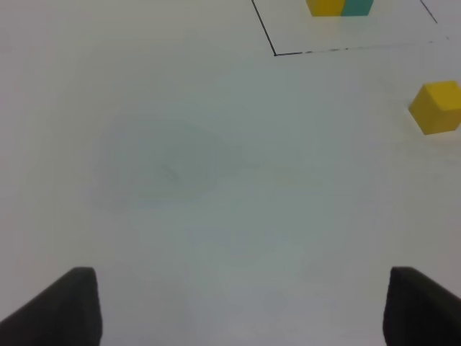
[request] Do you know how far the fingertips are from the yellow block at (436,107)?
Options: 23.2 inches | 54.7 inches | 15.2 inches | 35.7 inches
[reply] 15.2 inches
